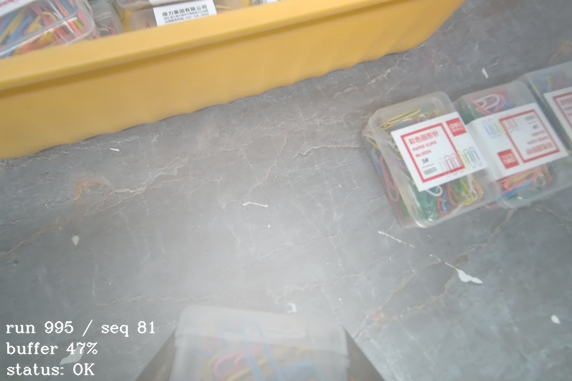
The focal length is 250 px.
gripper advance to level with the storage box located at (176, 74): 0.06 m
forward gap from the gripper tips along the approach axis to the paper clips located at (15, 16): 0.07 m
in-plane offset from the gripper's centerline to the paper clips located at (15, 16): 0.11 m left, 0.10 m up
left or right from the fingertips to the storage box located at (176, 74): left
